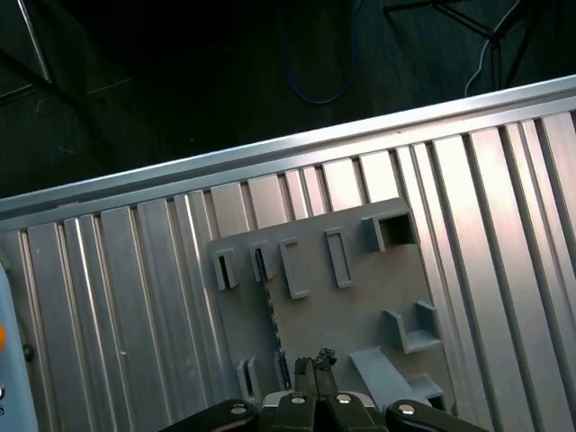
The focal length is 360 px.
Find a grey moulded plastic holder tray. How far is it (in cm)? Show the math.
Position in the image: (338, 276)
Edge pixels: (229, 347), (430, 301)
Size in pixels = √((430 − 229)² + (347 − 301)²) = 206 px
Real size ≈ 20.6 cm
Depth = focal length × real size ÷ size in pixels = 360 × 20.6 ÷ 206 = 36.0 cm
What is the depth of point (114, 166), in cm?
118.0
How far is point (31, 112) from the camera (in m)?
1.201
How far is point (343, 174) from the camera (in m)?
0.370
